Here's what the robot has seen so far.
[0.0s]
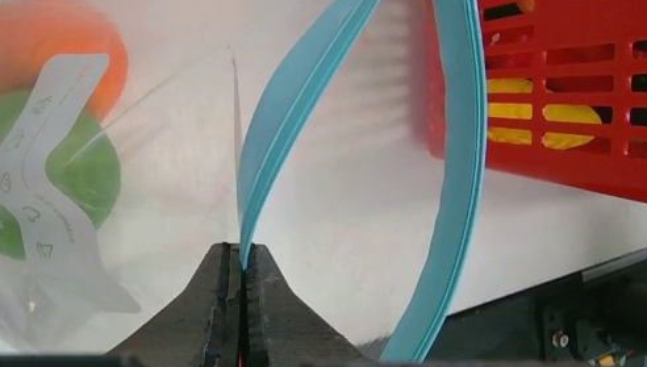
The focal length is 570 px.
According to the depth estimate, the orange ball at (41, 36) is 25.9 cm from the camera.
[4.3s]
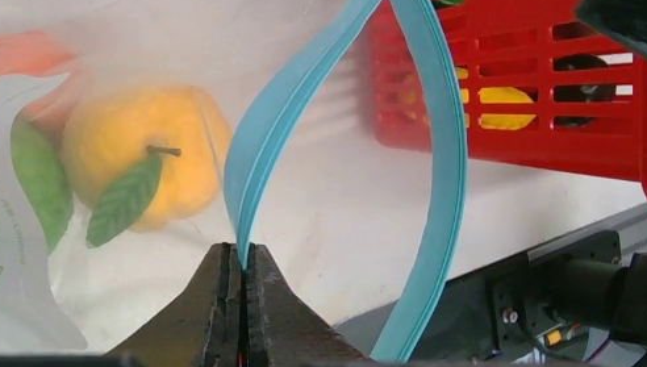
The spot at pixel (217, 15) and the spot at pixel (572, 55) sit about 22.1 cm from each other.
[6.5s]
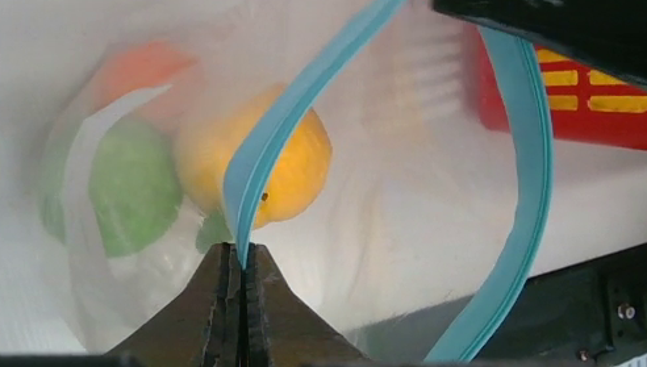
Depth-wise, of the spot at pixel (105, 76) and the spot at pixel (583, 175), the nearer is the spot at pixel (105, 76).
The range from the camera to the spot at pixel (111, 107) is 33.1 cm.
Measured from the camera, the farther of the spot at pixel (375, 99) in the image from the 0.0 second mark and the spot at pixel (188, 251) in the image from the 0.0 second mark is the spot at pixel (375, 99) in the image from the 0.0 second mark.
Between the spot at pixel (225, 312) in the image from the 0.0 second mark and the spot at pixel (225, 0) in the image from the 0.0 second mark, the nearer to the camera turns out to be the spot at pixel (225, 312) in the image from the 0.0 second mark.
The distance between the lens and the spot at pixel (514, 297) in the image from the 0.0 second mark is 50.9 cm.
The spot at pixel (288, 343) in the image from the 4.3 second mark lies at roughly 8.1 cm from the camera.
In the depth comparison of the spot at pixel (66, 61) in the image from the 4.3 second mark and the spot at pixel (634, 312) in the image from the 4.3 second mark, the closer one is the spot at pixel (66, 61) in the image from the 4.3 second mark.
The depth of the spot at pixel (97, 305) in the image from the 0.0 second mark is 32.6 cm.
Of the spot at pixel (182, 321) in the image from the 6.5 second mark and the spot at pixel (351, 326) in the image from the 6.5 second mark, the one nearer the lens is the spot at pixel (182, 321) in the image from the 6.5 second mark.
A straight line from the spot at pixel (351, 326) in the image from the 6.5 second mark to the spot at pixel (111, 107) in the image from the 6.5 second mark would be 23.9 cm long.
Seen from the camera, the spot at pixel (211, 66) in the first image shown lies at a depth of 35.9 cm.
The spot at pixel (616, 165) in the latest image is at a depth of 53.1 cm.
